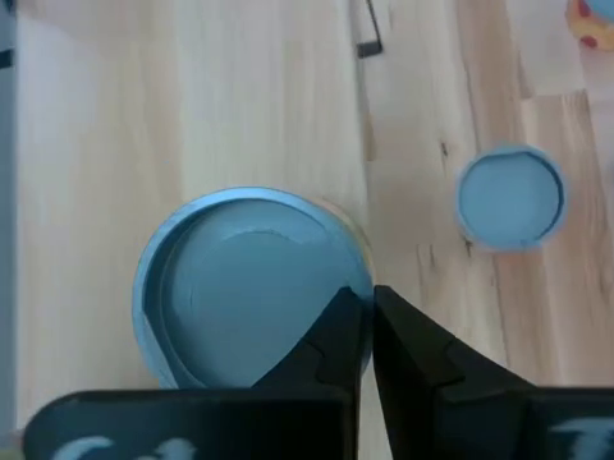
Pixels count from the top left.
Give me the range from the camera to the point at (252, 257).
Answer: about 12.0 centimeters
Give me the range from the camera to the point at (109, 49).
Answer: about 22.5 centimeters
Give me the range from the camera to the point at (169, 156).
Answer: about 20.9 centimeters
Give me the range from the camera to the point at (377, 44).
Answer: about 33.4 centimeters
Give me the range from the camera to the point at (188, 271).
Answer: about 12.3 centimeters
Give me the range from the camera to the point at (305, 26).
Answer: about 19.5 centimeters
